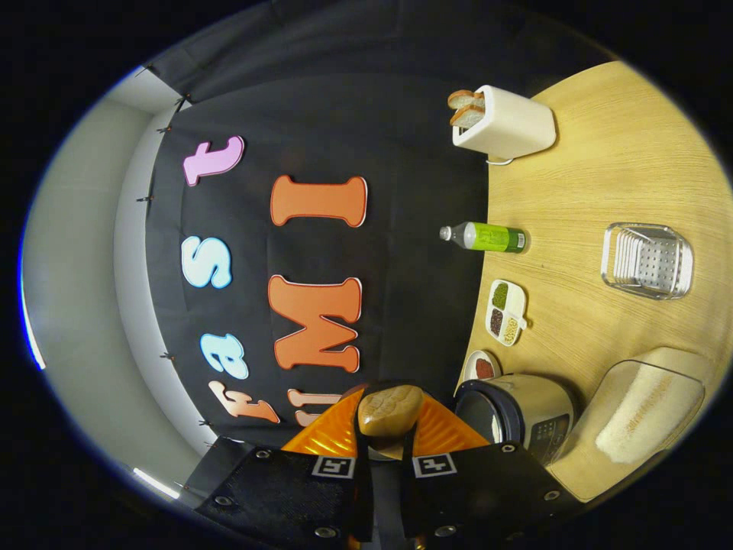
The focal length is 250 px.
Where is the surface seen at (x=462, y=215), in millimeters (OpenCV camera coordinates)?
(287, -208, 682)

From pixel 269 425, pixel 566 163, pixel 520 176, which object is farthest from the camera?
pixel 269 425

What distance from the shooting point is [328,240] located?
2.315 ft

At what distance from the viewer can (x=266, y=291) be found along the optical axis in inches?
29.26

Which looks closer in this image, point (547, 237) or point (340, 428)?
point (340, 428)

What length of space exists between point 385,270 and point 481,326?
1.215ft

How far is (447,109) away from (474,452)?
2.918ft

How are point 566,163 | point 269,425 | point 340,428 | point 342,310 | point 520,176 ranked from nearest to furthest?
point 340,428
point 566,163
point 520,176
point 342,310
point 269,425

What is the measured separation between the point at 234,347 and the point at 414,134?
3.414 ft

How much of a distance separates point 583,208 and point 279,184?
75.7 centimetres

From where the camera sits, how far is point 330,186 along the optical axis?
667 mm

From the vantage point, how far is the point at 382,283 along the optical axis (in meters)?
0.735

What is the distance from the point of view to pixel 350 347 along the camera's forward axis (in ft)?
2.570

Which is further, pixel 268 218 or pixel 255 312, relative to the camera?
pixel 255 312

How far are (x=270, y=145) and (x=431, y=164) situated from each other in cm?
50.6

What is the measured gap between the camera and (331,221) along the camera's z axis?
0.693 meters

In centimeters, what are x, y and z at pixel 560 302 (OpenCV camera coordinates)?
(35.6, 5.4, 34.6)

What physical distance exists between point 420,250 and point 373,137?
416 mm

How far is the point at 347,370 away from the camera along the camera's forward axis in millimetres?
813

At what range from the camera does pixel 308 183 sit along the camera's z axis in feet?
2.181

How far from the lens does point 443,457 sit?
60 mm

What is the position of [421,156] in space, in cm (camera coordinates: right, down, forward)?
(15.9, -40.0, 63.9)

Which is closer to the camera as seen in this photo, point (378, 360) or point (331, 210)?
point (331, 210)
